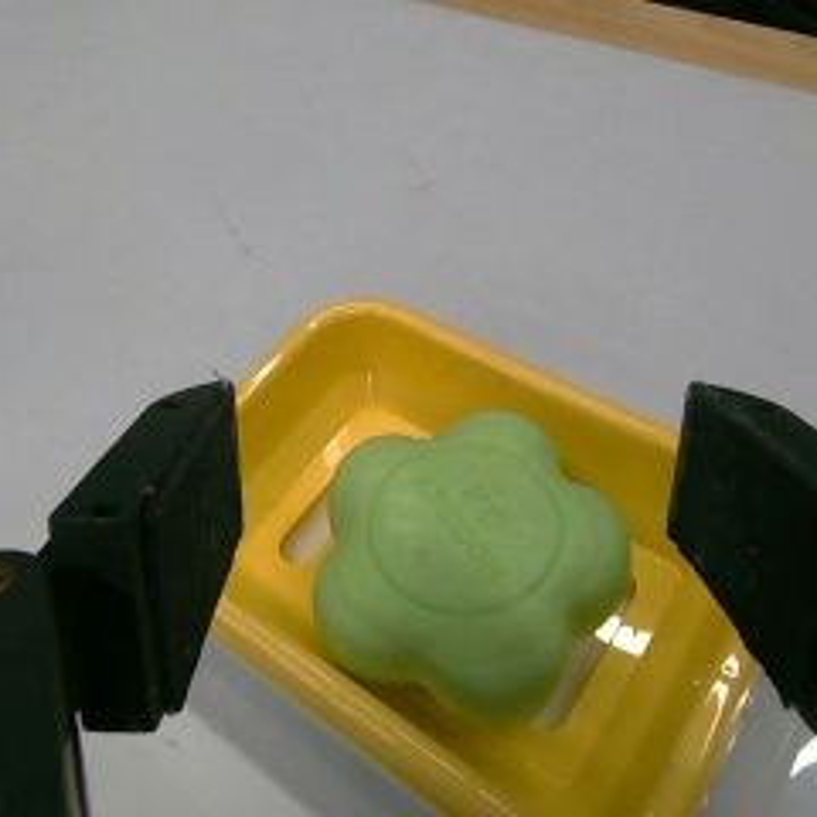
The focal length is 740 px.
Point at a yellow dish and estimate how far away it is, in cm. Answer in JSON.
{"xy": [372, 372], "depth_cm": 20.8}
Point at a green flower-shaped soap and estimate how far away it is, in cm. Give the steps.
Location: (478, 566)
Edge pixels: (330, 506), (612, 609)
Apparent size = √((612 - 330)² + (609 - 506)²) = 300 px
Actual size ≈ 6.0 cm
Distance from the camera = focal length × actual size / apparent size = 740 × 6.0 / 300 = 14.8 cm
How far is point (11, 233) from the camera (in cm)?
29.2
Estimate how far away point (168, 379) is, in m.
0.24
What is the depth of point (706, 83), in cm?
30.8
